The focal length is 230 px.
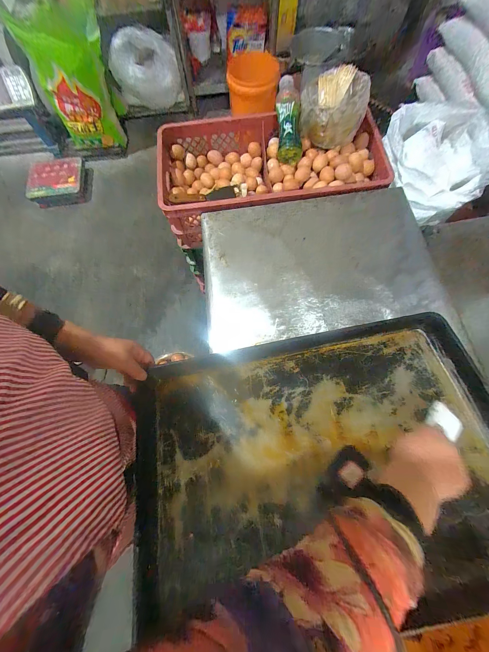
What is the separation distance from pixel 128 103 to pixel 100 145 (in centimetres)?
30.4

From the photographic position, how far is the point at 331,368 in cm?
47.3

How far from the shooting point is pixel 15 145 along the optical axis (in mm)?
1553

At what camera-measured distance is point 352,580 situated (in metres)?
0.193

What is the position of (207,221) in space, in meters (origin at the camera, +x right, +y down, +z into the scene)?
(-0.096, -0.272, 0.607)

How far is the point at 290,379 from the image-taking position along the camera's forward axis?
1.546 feet

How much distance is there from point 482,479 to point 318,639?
0.399 m

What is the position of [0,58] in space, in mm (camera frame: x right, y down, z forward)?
(-1230, -1352, 1178)

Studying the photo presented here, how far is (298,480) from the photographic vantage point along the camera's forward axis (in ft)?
1.298

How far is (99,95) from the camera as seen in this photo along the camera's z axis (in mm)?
1282

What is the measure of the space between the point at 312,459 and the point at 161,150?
0.935 m

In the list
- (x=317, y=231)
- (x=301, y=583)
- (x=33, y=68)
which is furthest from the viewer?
(x=33, y=68)

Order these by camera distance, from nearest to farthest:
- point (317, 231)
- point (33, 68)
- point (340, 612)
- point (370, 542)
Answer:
1. point (340, 612)
2. point (370, 542)
3. point (317, 231)
4. point (33, 68)

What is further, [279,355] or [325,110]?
[325,110]

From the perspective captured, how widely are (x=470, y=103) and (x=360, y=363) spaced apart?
93.8 centimetres

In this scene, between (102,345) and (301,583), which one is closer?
(301,583)

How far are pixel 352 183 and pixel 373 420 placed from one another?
62.8 centimetres

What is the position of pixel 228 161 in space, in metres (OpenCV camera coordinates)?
(-0.055, -0.567, 0.807)

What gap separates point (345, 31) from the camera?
5.712ft

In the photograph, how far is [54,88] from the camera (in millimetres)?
1222

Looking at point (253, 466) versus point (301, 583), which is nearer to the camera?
point (301, 583)

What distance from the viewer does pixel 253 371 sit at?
0.477 metres

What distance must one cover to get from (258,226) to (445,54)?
5.962 ft
